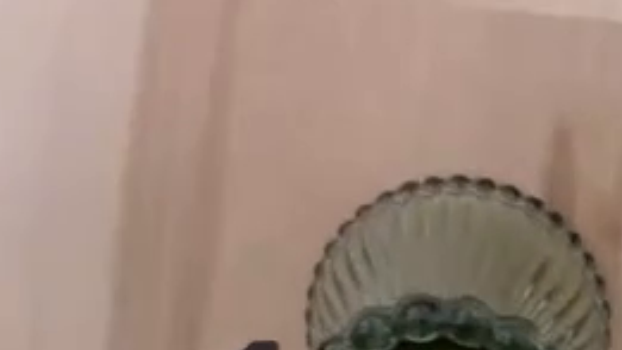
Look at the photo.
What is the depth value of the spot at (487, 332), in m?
0.102 metres

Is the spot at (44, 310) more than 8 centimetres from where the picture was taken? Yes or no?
yes

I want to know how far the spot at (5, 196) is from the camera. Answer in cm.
20.0 centimetres

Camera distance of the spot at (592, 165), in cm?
17.2 centimetres

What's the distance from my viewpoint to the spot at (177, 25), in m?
0.191 metres

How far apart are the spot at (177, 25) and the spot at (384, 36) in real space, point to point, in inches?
2.0 inches

